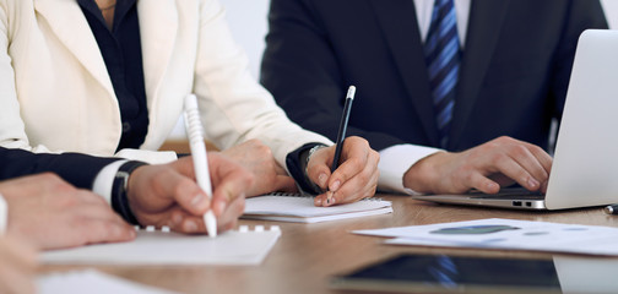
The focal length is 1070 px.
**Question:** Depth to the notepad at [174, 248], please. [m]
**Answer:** ~0.912 m.

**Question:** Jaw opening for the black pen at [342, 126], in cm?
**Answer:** ~0.8 cm.

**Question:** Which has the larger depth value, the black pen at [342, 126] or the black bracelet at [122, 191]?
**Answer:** The black pen.

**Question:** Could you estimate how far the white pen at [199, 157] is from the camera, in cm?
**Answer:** ~96.2 cm.

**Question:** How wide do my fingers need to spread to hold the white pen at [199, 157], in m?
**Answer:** ~0.012 m.

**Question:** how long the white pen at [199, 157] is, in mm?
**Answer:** ~128 mm.

